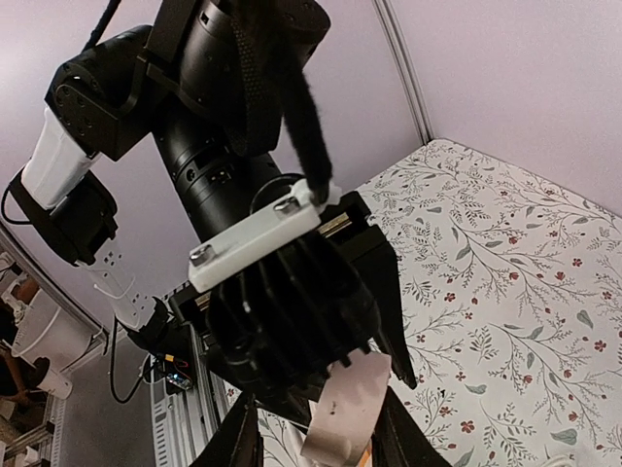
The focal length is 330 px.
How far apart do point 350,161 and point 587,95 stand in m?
0.560

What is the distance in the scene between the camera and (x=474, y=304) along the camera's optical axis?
43.1 centimetres

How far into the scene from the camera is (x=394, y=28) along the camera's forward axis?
0.666 m

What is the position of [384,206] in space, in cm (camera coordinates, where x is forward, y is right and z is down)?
(68.6, 15.1, -5.2)

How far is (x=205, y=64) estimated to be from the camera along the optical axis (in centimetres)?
12.1

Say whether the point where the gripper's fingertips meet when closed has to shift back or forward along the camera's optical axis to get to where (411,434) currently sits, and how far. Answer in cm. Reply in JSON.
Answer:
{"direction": "back", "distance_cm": 2.7}

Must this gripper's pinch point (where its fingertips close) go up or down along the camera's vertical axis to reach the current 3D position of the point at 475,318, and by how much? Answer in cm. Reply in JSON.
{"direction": "down", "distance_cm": 6.8}

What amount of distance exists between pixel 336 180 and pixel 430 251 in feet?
1.140

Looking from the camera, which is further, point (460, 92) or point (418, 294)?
point (460, 92)

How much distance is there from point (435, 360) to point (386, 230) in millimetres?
292

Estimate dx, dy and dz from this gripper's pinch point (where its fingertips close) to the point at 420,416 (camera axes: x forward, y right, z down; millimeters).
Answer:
(255, 131, 173)

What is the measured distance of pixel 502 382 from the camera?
330 mm

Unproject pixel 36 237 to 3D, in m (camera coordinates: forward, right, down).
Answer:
(0.579, -0.633, 0.014)

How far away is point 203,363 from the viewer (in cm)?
56.4

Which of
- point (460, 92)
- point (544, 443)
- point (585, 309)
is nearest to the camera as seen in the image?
point (544, 443)

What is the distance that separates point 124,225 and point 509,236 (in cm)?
77.0

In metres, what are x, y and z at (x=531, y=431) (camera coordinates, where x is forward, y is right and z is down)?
(0.269, 0.245, 0.224)

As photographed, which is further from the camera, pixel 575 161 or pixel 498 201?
pixel 498 201

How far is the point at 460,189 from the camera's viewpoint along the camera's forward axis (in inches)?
24.60

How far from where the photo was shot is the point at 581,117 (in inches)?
15.08

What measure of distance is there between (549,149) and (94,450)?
3.497 feet

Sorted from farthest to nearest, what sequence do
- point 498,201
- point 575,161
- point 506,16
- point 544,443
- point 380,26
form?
point 380,26 → point 498,201 → point 575,161 → point 506,16 → point 544,443

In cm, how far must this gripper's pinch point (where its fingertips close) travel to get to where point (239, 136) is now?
11.9

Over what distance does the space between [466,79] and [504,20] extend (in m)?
0.182

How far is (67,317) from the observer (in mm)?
686

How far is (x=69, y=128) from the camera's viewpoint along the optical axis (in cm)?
16.6

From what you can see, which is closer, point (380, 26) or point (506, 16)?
point (506, 16)
